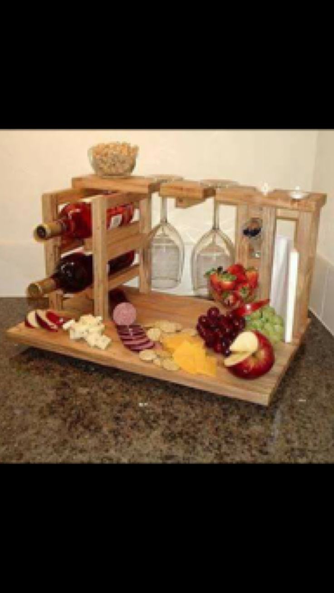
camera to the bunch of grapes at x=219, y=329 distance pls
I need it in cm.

144 cm.

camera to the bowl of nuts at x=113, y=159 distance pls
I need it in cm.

157 cm.

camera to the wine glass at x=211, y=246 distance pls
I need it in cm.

175 cm.

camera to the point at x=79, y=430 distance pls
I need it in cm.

129 cm.

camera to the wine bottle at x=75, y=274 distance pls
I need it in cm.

155 cm.

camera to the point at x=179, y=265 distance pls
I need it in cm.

181 cm.

